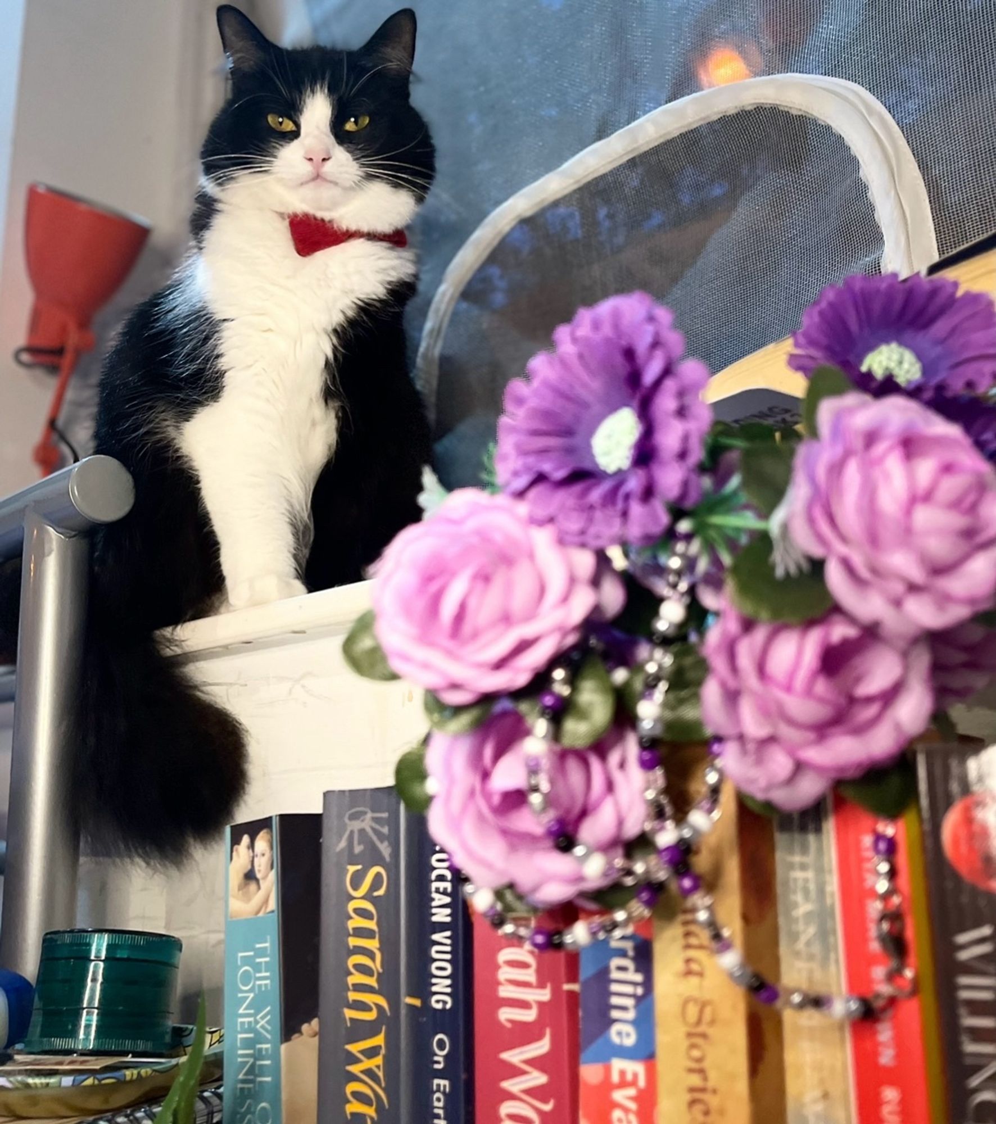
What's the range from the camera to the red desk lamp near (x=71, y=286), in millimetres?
The estimated depth of the red desk lamp near (x=71, y=286) from the camera is 1359 mm.
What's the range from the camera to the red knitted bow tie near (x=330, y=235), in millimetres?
The estimated depth of the red knitted bow tie near (x=330, y=235) from the camera is 1095 mm.
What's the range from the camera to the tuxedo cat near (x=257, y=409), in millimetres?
The estimated depth of the tuxedo cat near (x=257, y=409) from the camera is 1042 mm.
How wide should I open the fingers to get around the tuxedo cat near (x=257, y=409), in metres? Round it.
The tuxedo cat near (x=257, y=409) measures 0.23 m across.
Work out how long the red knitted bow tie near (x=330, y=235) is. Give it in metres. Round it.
Judging from the image, the red knitted bow tie near (x=330, y=235) is about 0.08 m long.
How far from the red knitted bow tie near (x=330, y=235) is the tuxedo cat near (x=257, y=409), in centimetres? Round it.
The direct distance between the tuxedo cat near (x=257, y=409) and the red knitted bow tie near (x=330, y=235) works out to 15 cm.
